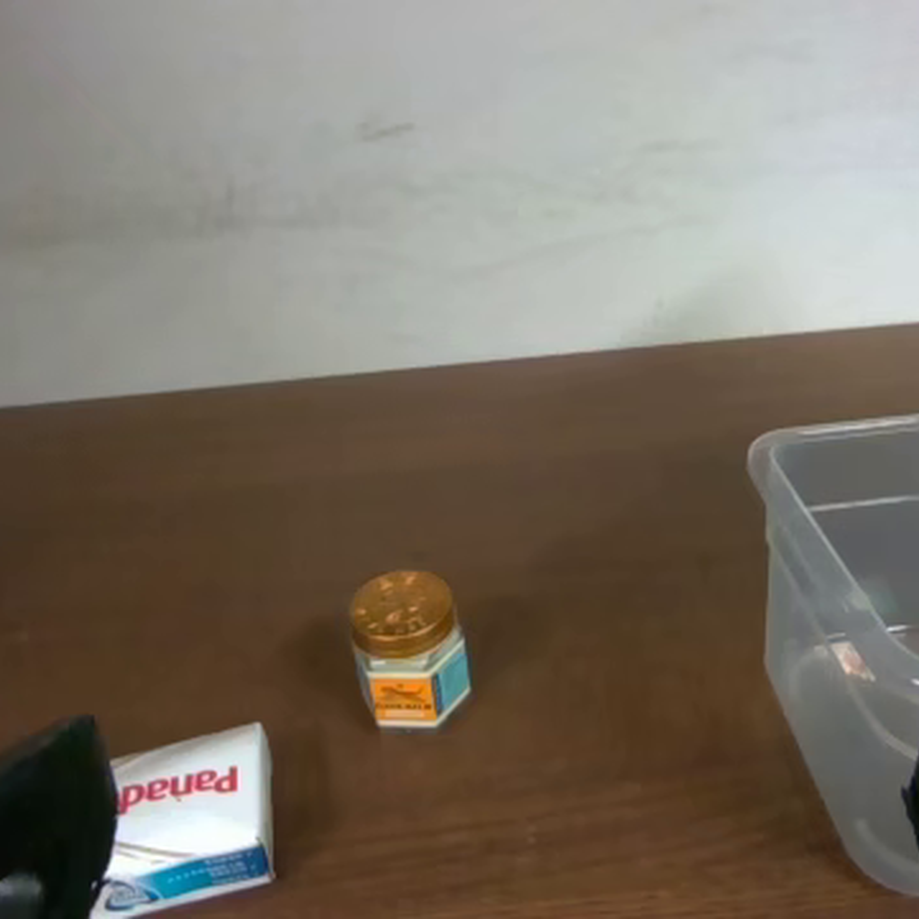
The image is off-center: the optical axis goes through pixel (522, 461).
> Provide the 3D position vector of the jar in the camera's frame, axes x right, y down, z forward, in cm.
(-4.3, 5.4, 29.8)
